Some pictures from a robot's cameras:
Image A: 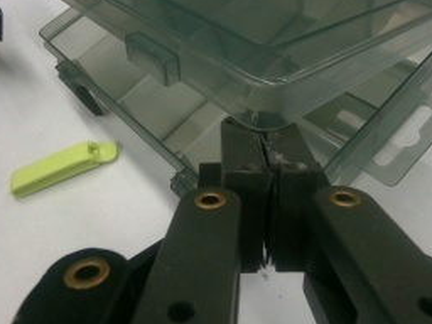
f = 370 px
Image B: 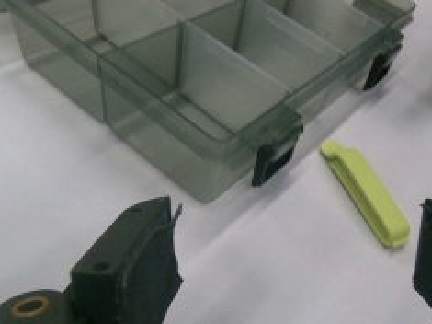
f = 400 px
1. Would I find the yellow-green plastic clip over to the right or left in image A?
left
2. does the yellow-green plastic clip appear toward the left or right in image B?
right
